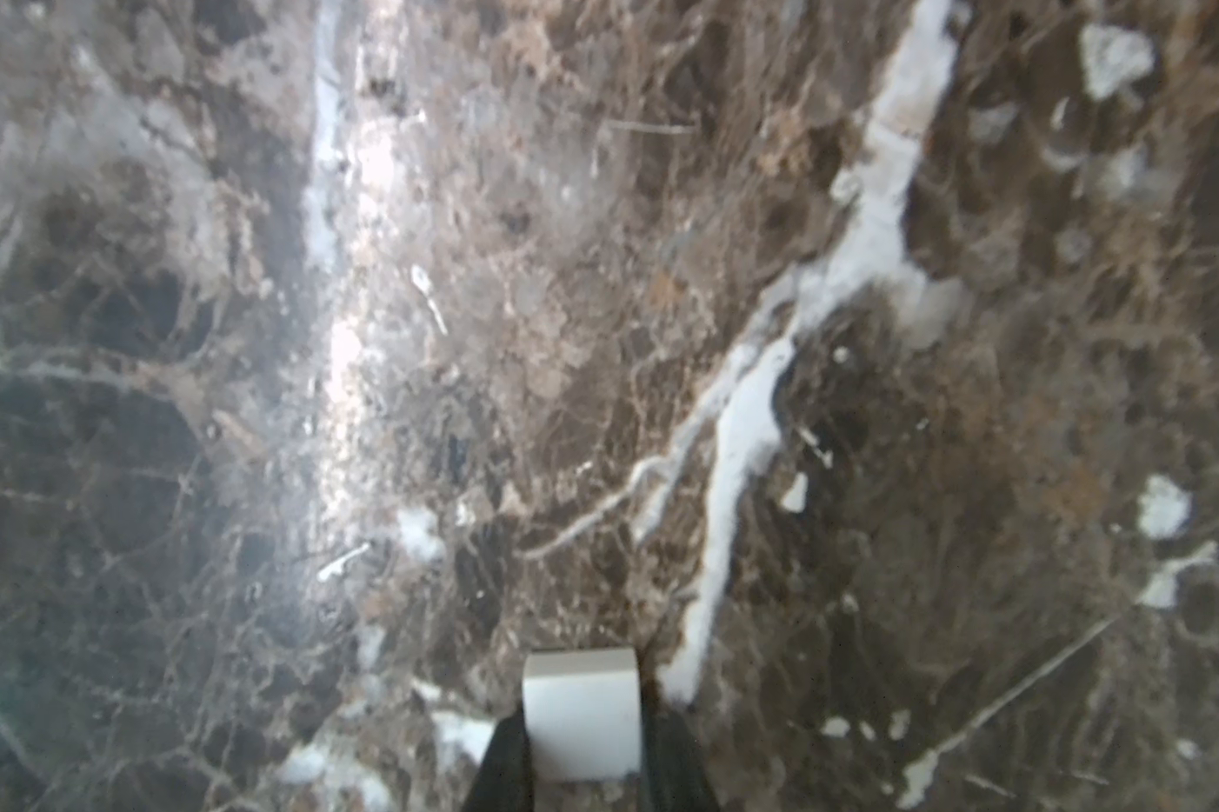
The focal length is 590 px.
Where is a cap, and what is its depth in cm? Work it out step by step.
Position in the image: (582, 713)
Edge pixels: (524, 719), (641, 713)
Size in pixels = √((641 − 524)² + (719 − 713)²) = 117 px
Real size ≈ 1.8 cm
Depth = focal length × real size ÷ size in pixels = 590 × 1.8 ÷ 117 = 9.1 cm
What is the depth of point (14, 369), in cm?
9.0
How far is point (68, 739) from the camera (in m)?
0.100
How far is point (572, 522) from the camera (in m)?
0.093
